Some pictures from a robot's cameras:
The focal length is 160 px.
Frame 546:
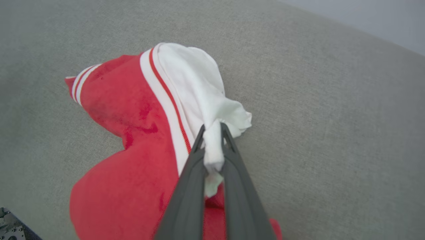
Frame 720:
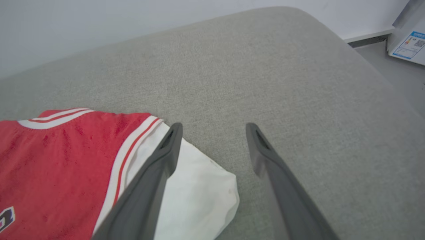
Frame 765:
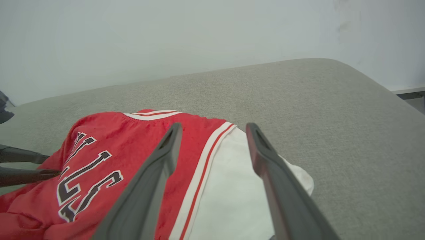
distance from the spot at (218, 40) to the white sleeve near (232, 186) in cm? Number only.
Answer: 49.1
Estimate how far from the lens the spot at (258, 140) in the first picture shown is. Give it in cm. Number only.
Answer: 19.0
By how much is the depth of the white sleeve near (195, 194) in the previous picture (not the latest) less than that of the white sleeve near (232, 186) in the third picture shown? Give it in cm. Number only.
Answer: 3.1
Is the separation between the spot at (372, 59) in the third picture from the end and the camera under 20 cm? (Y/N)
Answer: N
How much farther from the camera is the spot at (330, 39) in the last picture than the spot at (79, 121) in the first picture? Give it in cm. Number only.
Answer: 33.7
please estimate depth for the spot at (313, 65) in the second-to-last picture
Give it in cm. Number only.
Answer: 22.7
